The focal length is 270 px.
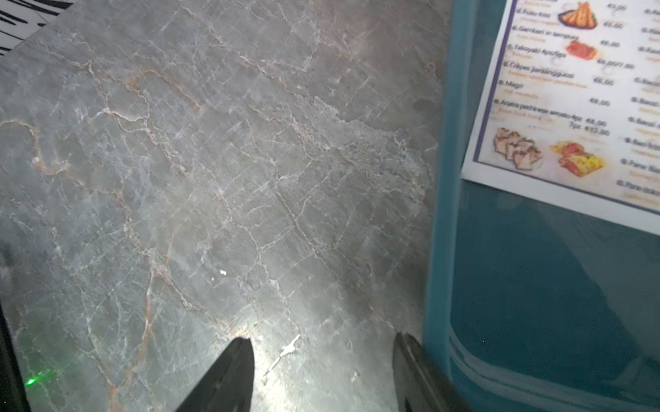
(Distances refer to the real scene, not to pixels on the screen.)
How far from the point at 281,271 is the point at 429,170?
4.32 inches

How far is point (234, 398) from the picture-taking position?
7.9 cm

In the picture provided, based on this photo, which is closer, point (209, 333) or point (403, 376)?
point (403, 376)

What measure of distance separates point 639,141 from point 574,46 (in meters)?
0.063

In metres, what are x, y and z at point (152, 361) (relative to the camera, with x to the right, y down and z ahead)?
(-0.111, 0.090, 0.171)

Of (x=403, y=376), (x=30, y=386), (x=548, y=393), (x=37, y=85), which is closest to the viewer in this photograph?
(x=403, y=376)

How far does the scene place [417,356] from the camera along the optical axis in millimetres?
83

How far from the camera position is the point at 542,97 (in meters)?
0.165

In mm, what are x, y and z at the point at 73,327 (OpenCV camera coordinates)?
(-171, 75, 180)

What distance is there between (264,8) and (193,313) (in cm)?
21.3

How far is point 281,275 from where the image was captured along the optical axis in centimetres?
17.0

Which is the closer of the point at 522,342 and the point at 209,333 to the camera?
the point at 522,342

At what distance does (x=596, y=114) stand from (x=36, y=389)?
38.1cm

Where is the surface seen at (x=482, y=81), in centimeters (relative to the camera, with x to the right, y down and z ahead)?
(9.6, -7.4, 17.1)

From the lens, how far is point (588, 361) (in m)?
0.143

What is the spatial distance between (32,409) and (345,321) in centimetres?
20.9

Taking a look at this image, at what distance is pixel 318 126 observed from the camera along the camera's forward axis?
184mm

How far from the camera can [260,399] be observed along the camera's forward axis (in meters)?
0.160

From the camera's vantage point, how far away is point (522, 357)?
0.483ft

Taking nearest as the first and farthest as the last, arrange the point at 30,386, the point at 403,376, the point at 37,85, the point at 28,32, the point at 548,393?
the point at 403,376, the point at 548,393, the point at 30,386, the point at 37,85, the point at 28,32

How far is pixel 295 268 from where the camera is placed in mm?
170

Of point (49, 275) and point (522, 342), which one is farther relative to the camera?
point (49, 275)

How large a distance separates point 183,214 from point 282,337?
0.101m
